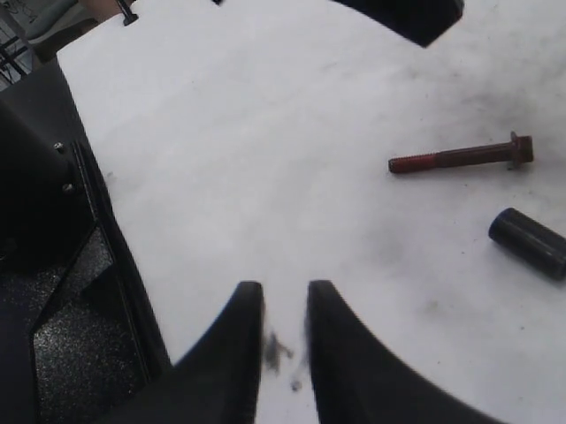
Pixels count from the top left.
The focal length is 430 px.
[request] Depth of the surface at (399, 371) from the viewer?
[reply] 2.9 in.
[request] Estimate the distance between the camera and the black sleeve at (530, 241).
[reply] 7.8 in.
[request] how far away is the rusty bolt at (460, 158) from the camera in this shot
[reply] 9.8 in.
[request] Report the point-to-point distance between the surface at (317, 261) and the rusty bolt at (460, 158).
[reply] 4.0 in.
